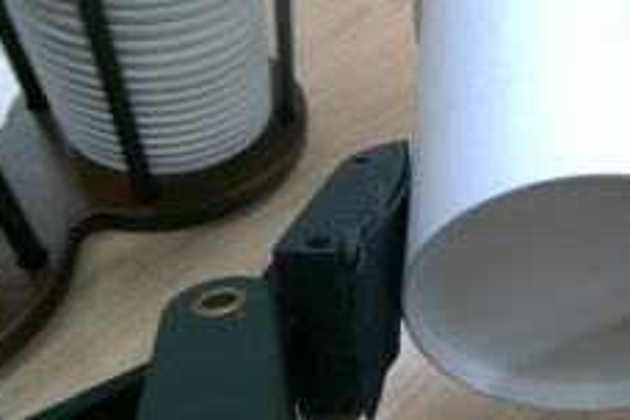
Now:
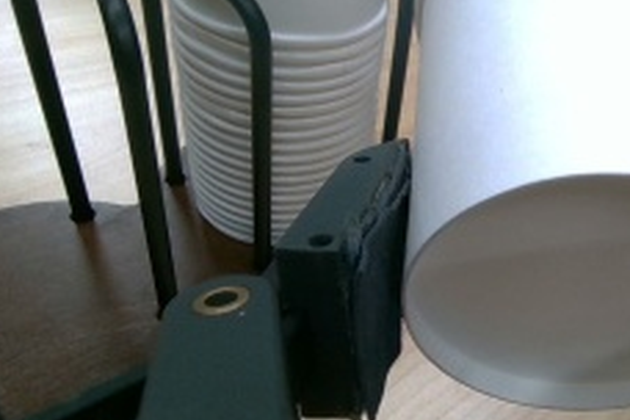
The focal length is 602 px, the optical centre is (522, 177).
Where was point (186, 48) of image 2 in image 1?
out of view
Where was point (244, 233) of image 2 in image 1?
[116, 161]
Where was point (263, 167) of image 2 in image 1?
[116, 83]
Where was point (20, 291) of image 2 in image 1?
out of view
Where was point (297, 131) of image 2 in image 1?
[157, 38]
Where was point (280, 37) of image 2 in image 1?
out of view
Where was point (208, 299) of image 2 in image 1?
on the gripper
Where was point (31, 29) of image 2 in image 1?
out of view
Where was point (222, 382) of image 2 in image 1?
on the gripper
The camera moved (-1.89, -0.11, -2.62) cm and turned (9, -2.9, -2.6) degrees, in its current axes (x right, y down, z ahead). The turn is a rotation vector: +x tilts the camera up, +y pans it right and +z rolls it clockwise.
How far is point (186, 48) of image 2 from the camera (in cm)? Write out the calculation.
Same point in image 1: out of view, so can't triangulate
Depth ≈ 20.4 cm
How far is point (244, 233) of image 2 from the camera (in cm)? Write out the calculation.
Same point in image 1: (116, 161)
Lens distortion: small
Corrected for the turn = (116, 161) rotated by (-9, 2.9, 2.6) degrees = (156, 238)
Shift in x = 156 - 244 = -88 px
Pixels from centre = 156 - 522 = -366 px
Depth = (focal length · move right - pixels from centre · move ahead) / shift = (602 · (-1.89) - (-366) · (-2.62)) / (-88) = (-1137.78 - 958.92) / (-88) = -2096.7 / (-88) = 23.8 cm
